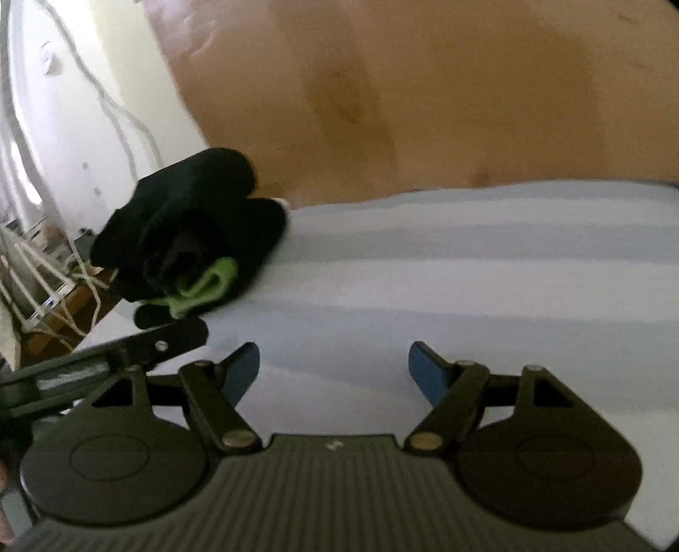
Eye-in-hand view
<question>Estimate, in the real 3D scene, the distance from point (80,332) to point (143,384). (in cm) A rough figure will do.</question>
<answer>60cm</answer>
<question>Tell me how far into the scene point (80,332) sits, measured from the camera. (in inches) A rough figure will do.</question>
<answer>18in</answer>
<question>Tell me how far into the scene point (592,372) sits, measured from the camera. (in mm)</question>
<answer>110mm</answer>
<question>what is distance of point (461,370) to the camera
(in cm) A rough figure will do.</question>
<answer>9cm</answer>
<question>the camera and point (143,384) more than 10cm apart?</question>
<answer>no</answer>
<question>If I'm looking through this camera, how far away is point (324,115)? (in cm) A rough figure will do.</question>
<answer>37cm</answer>
